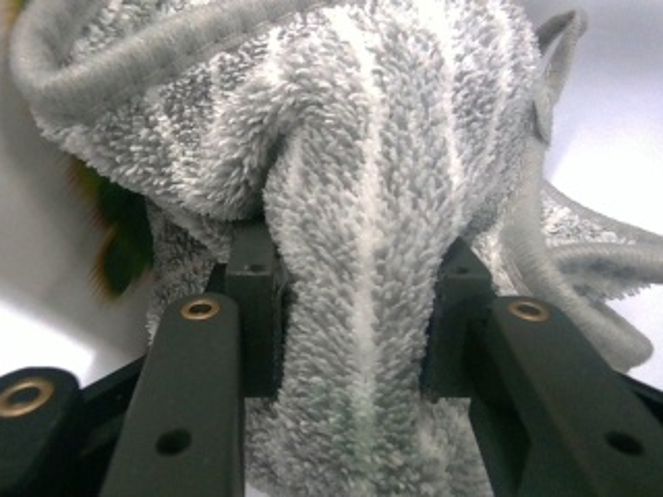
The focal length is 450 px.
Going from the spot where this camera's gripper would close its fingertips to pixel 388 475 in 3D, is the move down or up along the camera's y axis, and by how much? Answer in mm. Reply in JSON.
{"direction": "down", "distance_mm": 40}

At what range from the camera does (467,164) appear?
0.083 meters

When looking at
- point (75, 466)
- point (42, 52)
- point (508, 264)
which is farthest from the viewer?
point (508, 264)

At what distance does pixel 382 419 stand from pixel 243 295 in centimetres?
3.3

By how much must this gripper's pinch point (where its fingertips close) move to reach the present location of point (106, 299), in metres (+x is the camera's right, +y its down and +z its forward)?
(-0.075, 0.014, 0.025)

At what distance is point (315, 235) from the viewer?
0.078 metres

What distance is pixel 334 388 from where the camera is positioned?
3.16 inches

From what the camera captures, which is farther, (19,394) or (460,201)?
(460,201)

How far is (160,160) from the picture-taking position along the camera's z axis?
0.281 ft

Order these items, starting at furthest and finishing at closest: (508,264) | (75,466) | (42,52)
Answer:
(508,264) > (42,52) > (75,466)

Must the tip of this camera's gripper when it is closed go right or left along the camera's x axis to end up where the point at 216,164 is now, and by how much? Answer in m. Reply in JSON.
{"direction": "left", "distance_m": 0.026}

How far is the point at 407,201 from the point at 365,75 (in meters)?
0.022

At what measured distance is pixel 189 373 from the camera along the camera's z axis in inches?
2.35

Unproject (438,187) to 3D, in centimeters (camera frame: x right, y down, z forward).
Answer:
(1.8, -1.1, 7.8)

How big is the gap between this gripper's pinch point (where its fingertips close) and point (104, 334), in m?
0.084

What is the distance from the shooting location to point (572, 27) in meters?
0.211

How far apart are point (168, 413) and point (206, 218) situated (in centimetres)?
4.8

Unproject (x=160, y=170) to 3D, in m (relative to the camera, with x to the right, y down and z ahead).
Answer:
(-0.033, -0.015, 0.086)

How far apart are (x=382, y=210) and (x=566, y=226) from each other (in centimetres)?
10.9

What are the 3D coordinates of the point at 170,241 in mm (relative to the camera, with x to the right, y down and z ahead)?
(-39, -2, 107)

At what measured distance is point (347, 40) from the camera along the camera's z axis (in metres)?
0.075

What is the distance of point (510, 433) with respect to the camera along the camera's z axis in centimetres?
6.8

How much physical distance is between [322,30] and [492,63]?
3.1cm

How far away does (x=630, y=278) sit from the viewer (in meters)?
0.148

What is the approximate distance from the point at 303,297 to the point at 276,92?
3.6 cm

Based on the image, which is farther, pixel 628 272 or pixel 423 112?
pixel 628 272

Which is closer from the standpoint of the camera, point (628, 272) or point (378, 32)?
point (378, 32)
